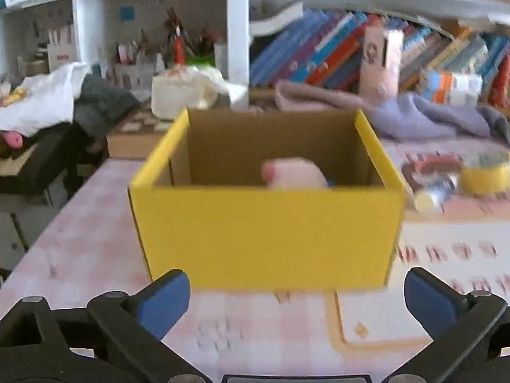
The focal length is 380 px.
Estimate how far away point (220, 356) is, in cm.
29.0
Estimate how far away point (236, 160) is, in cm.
51.7
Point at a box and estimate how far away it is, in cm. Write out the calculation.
Position in the image: (206, 213)
Edges: (130, 200), (403, 200)
Span in pixels = 403 − 130 = 273 px
Physical span ≈ 23.4 cm
Distance = focal length × physical span / span in pixels = 380 × 23.4 / 273 = 32.6 cm
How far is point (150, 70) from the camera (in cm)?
88.0
